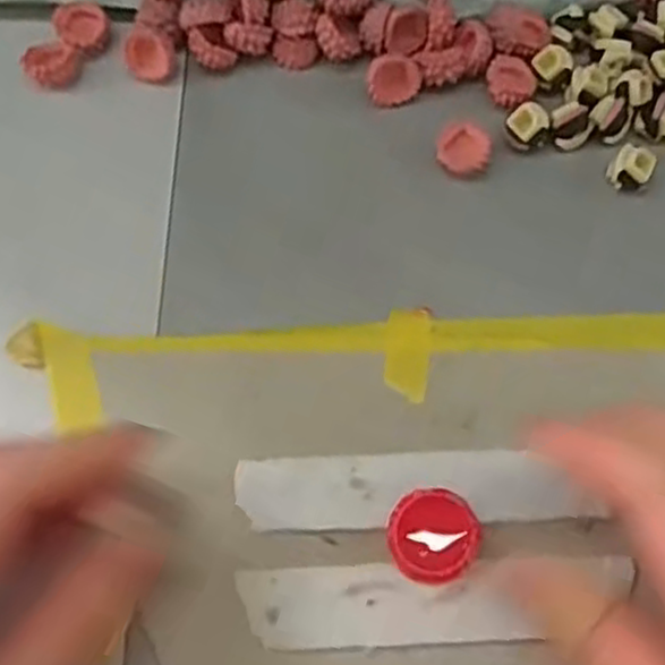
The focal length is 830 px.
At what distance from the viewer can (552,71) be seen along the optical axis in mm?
320

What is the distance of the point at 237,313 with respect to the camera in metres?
0.298

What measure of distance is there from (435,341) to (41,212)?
15.6cm

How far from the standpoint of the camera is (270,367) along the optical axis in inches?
11.33

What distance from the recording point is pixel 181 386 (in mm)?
285

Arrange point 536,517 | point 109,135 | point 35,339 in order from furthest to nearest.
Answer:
point 109,135
point 35,339
point 536,517

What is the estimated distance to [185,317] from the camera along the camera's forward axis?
298 mm

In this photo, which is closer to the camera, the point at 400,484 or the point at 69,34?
the point at 400,484

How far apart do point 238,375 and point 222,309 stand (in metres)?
0.027

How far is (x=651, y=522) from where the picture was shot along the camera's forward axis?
18.9cm

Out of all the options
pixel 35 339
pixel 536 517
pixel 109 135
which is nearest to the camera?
pixel 536 517

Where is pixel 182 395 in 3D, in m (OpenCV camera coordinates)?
(-0.049, 0.022, 0.283)

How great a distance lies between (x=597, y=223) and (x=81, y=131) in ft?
0.665

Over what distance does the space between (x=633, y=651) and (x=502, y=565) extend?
0.060 m

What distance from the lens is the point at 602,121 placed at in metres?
0.308

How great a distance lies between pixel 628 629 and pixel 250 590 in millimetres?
114

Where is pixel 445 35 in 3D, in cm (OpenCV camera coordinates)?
(4.5, -11.7, 32.7)

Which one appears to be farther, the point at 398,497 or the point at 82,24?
the point at 82,24

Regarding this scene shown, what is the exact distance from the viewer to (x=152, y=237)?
0.313 metres

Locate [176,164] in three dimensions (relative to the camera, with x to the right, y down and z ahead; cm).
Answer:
(-5.8, -6.3, 32.5)

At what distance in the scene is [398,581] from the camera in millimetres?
252

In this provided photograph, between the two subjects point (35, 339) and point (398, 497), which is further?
point (35, 339)

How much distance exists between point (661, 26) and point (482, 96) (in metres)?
0.078
